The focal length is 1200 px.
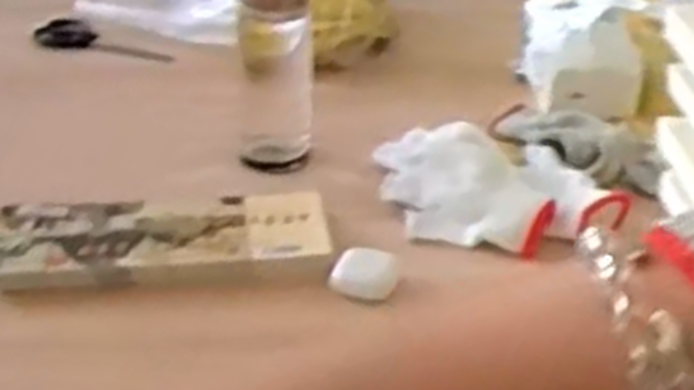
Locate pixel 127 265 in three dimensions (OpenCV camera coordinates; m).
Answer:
(-0.167, 0.053, 0.916)

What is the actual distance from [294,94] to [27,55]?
36.3 cm

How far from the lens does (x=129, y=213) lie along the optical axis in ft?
3.185

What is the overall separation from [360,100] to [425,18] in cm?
22.3

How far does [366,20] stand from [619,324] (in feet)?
3.321

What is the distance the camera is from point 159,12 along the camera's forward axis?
136.2 centimetres

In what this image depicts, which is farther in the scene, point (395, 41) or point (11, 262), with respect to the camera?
point (395, 41)

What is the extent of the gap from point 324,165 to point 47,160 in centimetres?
25.9

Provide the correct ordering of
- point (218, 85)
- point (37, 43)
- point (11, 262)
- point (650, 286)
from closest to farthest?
1. point (650, 286)
2. point (11, 262)
3. point (218, 85)
4. point (37, 43)

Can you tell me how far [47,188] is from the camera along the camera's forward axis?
1088mm

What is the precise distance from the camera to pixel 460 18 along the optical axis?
4.482 feet

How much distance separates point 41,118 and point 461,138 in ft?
1.372

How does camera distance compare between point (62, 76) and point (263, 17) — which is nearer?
point (263, 17)

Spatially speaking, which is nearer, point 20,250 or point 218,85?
point 20,250

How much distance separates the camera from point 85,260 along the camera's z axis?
3.021 ft

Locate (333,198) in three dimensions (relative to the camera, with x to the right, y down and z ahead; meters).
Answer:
(-0.012, 0.003, 1.073)

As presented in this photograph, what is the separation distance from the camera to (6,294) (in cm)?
90.7

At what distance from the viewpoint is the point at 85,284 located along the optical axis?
3.008ft

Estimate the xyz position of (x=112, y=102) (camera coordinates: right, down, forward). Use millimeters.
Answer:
(-229, -91, 1171)

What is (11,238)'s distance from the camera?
36.68 inches

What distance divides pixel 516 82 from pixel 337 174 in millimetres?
263

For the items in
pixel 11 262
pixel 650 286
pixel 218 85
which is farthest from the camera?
pixel 218 85

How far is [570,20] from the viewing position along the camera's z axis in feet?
3.832
